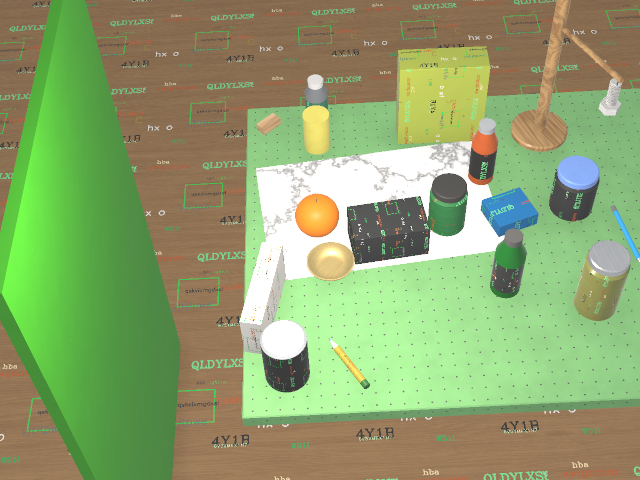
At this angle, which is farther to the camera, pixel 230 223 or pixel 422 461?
pixel 230 223

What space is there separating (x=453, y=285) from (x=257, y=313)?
0.36 meters

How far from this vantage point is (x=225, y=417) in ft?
8.43

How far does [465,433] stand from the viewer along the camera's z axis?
2514 millimetres

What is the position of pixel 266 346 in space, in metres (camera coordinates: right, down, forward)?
(-0.083, 0.166, 1.515)

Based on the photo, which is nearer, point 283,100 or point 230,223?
point 230,223

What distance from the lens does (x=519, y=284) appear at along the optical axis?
1.67 meters

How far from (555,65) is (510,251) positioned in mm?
403

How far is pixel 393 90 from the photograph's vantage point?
10.933 ft

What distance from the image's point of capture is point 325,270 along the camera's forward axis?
173.6 centimetres

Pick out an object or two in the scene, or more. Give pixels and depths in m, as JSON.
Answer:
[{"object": "bolt", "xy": [611, 99], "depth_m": 1.652}, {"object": "box", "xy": [509, 211], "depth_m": 1.771}]

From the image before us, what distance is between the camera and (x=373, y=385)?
1.59 metres

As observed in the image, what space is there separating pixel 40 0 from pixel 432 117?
2353mm

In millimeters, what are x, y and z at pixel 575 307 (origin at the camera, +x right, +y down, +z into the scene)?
(437, 115, 1662)

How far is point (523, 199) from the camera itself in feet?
5.86

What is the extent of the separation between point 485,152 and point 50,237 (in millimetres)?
790

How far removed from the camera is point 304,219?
1.74 metres

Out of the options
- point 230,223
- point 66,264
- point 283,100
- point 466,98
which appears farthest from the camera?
point 283,100
